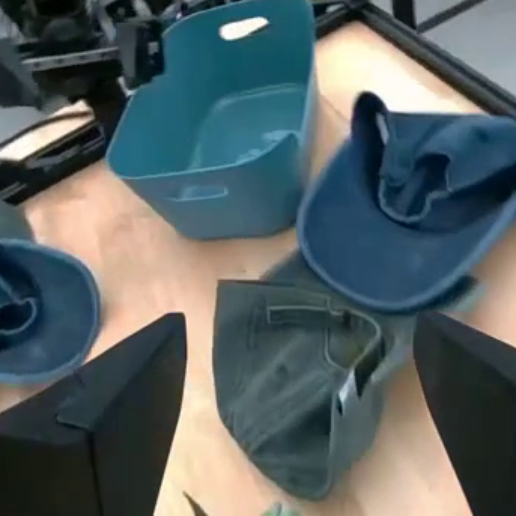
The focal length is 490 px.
When passing the olive hat at pixel (292, 373) over to the upturned blue hat at pixel (414, 193), does the object travel leftward in the photo? Answer in JSON.
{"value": "no"}

The gripper is over the upturned blue hat at pixel (414, 193) and must go to the olive hat at pixel (292, 373). Which way across the image should it move, right or left? Answer in JSON.
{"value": "left"}

